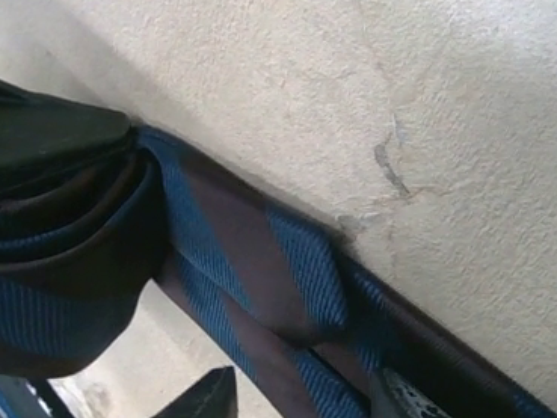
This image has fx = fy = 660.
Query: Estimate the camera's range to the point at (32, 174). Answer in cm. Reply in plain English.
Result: The estimated depth of the point at (32, 174) from the camera is 16.4 cm.
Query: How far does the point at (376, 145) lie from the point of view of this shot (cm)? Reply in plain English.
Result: The depth of the point at (376, 145) is 13.0 cm.
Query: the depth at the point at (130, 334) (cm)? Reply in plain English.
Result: Measured from the camera, the point at (130, 334) is 25.2 cm away.
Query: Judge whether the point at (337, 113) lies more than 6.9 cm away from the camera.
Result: Yes
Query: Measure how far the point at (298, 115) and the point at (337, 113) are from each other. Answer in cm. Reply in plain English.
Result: distance from the point at (298, 115) to the point at (337, 113) is roughly 1.2 cm
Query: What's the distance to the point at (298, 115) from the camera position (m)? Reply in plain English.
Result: In camera coordinates, the point at (298, 115) has a depth of 0.143 m.
